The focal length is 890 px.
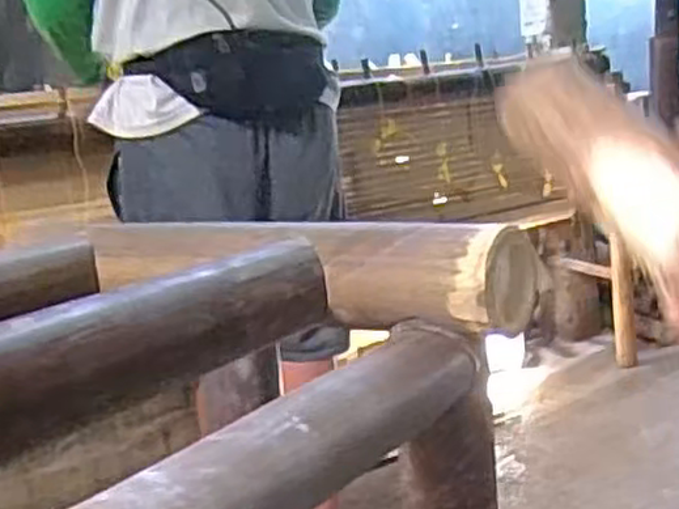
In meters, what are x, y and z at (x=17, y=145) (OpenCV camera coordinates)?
(-0.550, -0.186, 1.602)

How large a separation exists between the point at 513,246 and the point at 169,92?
90.9cm

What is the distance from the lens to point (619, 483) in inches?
71.50

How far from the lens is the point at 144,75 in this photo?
137.9 centimetres

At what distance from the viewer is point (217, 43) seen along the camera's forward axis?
1333 millimetres

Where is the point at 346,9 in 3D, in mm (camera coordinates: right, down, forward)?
(24, -769, 2847)

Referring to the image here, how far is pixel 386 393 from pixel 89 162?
4.245 ft

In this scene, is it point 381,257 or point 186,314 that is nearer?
point 186,314

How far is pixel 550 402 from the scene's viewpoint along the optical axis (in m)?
2.262

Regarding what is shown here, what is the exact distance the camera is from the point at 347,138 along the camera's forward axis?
6.573 ft

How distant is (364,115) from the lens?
2.008 meters

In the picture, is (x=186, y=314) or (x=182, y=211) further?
(x=182, y=211)

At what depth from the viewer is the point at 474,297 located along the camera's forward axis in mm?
527

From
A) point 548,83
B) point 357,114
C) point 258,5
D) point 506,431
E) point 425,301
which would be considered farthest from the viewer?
point 506,431

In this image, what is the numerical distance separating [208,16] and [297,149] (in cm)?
23.3

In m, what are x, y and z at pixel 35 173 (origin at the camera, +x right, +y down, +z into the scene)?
(-0.528, -0.141, 1.626)

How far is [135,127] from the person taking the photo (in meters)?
1.379

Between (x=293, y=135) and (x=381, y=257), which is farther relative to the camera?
(x=293, y=135)

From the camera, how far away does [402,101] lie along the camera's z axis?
79.79 inches

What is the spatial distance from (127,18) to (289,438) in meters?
1.086

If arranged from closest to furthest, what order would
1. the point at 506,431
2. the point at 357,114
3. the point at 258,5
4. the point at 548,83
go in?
the point at 548,83 → the point at 258,5 → the point at 357,114 → the point at 506,431

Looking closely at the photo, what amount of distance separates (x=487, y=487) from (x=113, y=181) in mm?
1034

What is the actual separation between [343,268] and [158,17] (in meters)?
0.877
